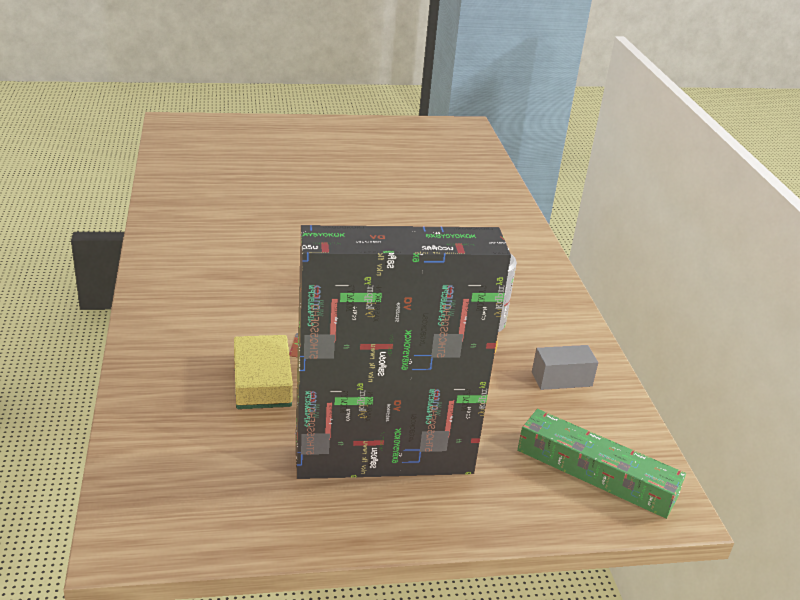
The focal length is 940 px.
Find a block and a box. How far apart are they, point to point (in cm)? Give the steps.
Block: at (564, 367), depth ~ 122.1 cm
Box: at (601, 462), depth ~ 107.2 cm
Offset in the image plane ~ 9.9 cm
Depth offset = 122.1 - 107.2 = 14.9 cm
Straight-line distance = sqrt(offset in the image plane**2 + depth offset**2) = sqrt(9.9**2 + 14.9**2) = 17.9 cm
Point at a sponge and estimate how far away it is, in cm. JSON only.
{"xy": [262, 372], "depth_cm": 116.2}
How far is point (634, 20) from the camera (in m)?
4.452
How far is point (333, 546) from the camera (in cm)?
98.6
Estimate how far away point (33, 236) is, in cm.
302.1
